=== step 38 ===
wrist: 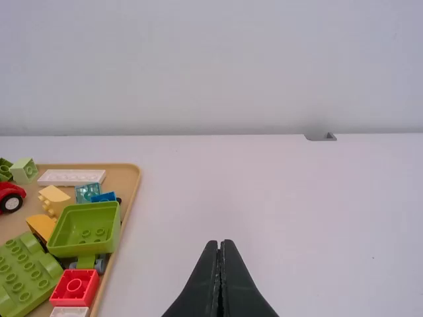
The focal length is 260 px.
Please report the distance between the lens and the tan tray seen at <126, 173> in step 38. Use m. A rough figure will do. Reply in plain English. In camera coordinates, the tan tray seen at <126, 173> in step 38 has a depth of 0.44 m.
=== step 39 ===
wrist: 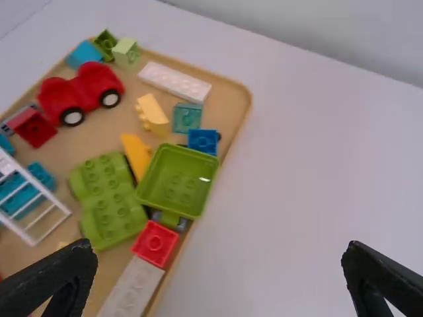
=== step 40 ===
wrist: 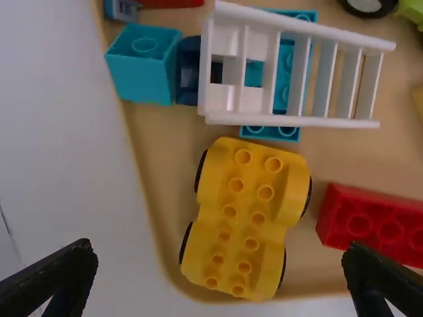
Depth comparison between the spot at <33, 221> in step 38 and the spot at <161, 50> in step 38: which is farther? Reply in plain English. In terms of distance to the camera, between the spot at <33, 221> in step 38 and the spot at <161, 50> in step 38 the larger belongs to the spot at <161, 50> in step 38.
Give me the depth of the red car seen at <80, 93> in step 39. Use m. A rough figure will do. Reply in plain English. The distance between the lens and the red car seen at <80, 93> in step 39 is 0.32 m.
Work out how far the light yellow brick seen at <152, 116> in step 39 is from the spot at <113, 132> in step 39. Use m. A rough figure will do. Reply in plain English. A straight line from the light yellow brick seen at <152, 116> in step 39 to the spot at <113, 132> in step 39 would be 0.06 m long.
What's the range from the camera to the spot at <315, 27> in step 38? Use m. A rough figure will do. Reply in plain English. The z-distance from the camera to the spot at <315, 27> in step 38 is 0.48 m.
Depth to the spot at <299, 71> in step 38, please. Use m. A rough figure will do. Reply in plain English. The camera depth at the spot at <299, 71> in step 38 is 0.53 m.
